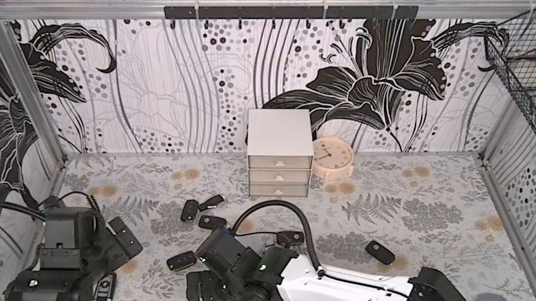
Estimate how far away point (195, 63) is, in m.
1.065
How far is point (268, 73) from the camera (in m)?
1.087
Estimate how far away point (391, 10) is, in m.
0.926
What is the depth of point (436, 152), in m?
1.271
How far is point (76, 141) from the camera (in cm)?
123.9
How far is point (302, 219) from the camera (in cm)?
71.6
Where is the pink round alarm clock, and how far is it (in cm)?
(331, 156), 119.6 cm
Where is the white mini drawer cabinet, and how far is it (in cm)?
(280, 140), 106.9 cm
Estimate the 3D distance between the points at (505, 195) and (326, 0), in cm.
70.7
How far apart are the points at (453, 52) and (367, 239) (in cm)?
47.8
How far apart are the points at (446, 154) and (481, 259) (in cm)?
35.9
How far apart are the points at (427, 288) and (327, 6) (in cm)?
63.0
